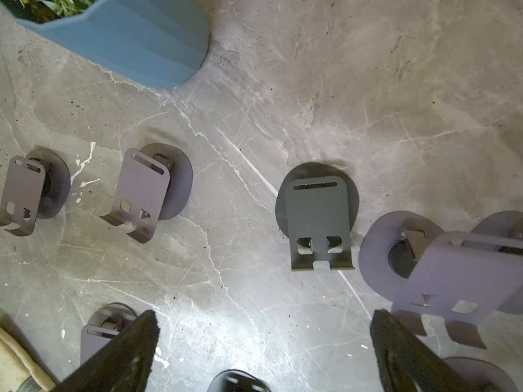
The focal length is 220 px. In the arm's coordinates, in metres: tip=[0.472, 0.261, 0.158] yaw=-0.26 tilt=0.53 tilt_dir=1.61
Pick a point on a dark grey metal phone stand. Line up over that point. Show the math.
Dark grey metal phone stand: at (317, 193)
Where the gripper would land: (284, 254)
Error right in the picture ≈ 0.033 m
Error up in the picture ≈ 0.059 m
Picture right, in the arm's axes = (cos(yaw), sin(yaw)) = (cos(-0.26), sin(-0.26)) = (0.966, -0.257)
Picture up, in the arm's axes = (-sin(yaw), cos(yaw)) = (0.257, 0.966)
Move = error right × picture right + error up × picture up = 0.033 × (0.966, -0.257) + 0.059 × (0.257, 0.966) = (0.047, 0.049) m
Goal = tip + move = (0.472, 0.261) + (0.047, 0.049) = (0.519, 0.310) m
Distance to move = √(0.047² + 0.049²) = 0.068 m
Already lined up (within 0.02 m)? 0.068 ≥ 0.02, so no
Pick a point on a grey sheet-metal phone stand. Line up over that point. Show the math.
Grey sheet-metal phone stand: at (36, 187)
Where the gripper would land: (284, 254)
Error right in the picture ≈ -0.298 m
Error up in the picture ≈ 0.068 m
Picture right, in the arm's axes = (cos(yaw), sin(yaw)) = (cos(-0.26), sin(-0.26)) = (0.966, -0.257)
Picture up, in the arm's axes = (-sin(yaw), cos(yaw)) = (0.257, 0.966)
Move = error right × picture right + error up × picture up = -0.298 × (0.966, -0.257) + 0.068 × (0.257, 0.966) = (-0.270, 0.142) m
Goal = tip + move = (0.472, 0.261) + (-0.270, 0.142) = (0.202, 0.403) m
Distance to move = √((-0.270)² + 0.142²) = 0.305 m
Already lined up (within 0.02 m)? 0.305 ≥ 0.02, so no
